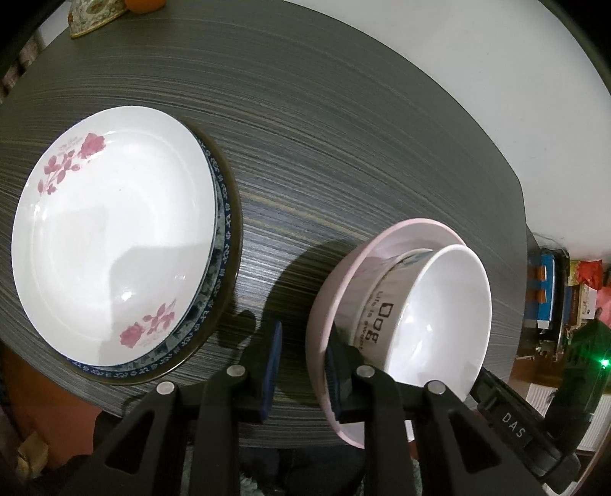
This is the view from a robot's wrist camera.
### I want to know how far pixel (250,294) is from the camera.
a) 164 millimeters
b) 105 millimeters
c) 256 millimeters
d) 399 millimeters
a

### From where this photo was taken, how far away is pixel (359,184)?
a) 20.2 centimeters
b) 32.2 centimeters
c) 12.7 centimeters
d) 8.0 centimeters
a

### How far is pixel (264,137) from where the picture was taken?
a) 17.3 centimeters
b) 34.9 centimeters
a

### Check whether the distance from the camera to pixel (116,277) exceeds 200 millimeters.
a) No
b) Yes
a

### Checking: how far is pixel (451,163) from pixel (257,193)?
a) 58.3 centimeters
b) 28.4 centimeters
b

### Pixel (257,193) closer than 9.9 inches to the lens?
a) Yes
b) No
a

